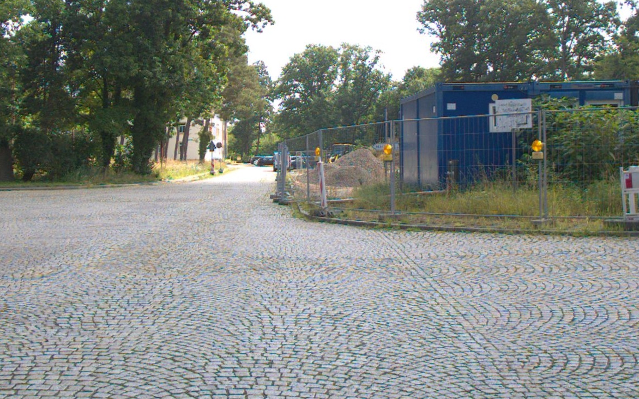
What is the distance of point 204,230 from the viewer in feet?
57.6

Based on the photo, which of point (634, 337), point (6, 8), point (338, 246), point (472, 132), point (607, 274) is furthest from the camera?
point (6, 8)

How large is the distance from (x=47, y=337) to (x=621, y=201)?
12.9 meters

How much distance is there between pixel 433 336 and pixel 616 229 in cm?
832

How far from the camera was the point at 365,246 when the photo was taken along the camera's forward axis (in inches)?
570

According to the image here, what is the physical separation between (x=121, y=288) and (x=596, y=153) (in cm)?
1330

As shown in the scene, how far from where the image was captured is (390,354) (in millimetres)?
7017

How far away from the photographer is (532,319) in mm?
8442

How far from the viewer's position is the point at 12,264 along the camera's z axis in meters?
12.1

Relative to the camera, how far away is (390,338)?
25.0 feet

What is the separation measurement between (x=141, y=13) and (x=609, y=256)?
43297mm

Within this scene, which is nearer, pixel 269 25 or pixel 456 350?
pixel 456 350

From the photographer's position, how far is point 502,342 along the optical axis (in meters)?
7.39

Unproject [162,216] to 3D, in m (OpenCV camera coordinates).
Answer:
(-4.00, 0.41, 22.30)

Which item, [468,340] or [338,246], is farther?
[338,246]

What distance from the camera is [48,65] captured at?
166ft

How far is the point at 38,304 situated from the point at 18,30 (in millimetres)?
37821

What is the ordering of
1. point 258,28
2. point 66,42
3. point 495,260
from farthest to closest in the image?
point 258,28
point 66,42
point 495,260

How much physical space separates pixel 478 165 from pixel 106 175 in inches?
1332

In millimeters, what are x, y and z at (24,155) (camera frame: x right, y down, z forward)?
(-17116, -2422, 50268)

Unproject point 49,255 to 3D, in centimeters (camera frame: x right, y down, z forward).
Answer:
(-403, 81, 1305)

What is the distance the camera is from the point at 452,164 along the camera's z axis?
21.3 m

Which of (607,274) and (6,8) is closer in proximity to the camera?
(607,274)
